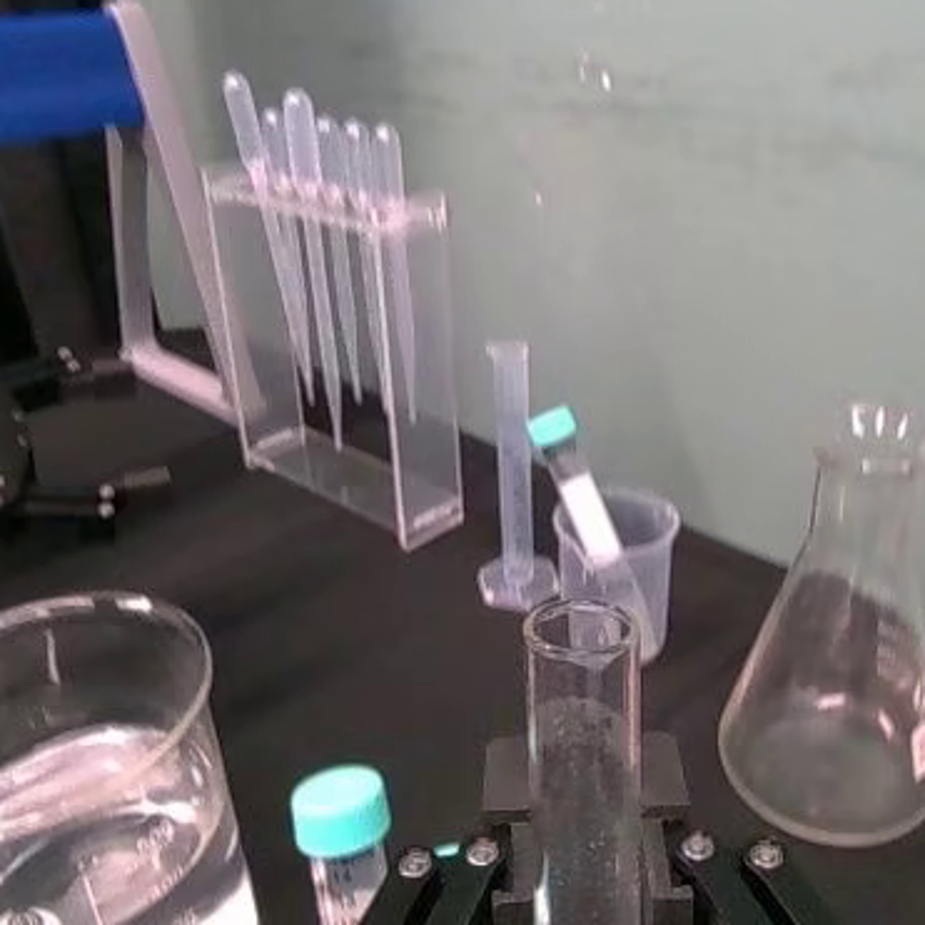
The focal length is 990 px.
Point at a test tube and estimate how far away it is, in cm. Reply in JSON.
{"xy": [582, 666], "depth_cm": 14.6}
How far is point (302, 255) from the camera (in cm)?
58.4
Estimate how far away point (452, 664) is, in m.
0.464
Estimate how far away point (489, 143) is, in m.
0.971
